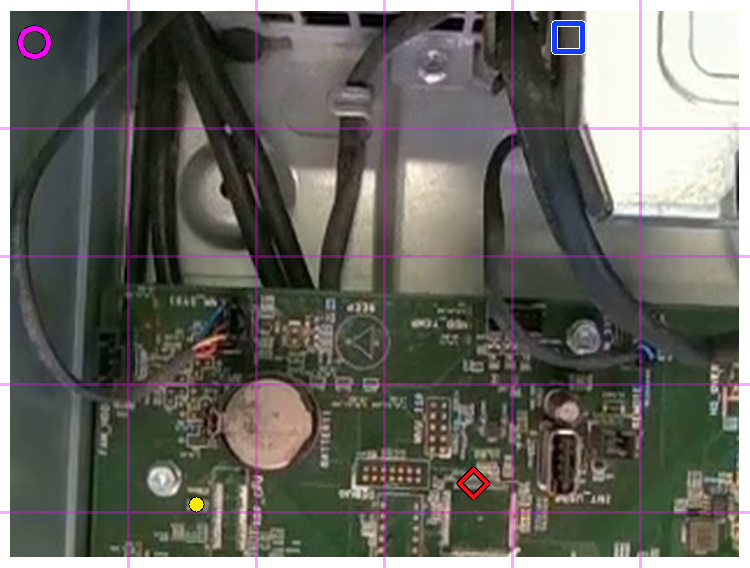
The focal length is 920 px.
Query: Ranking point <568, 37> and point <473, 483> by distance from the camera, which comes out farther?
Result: point <473, 483>
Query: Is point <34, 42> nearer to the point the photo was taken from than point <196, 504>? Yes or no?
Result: yes
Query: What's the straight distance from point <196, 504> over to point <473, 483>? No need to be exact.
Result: approximately 6 centimetres
